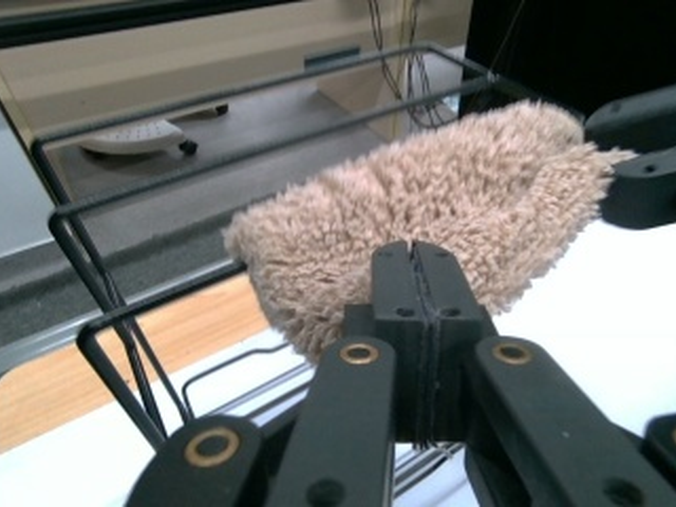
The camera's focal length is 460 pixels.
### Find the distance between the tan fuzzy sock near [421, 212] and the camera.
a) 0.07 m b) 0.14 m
b

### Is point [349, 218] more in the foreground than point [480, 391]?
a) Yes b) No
b

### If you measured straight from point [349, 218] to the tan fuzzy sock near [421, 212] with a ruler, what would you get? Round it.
0.02 m

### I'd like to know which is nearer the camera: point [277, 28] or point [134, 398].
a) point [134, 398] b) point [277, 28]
a

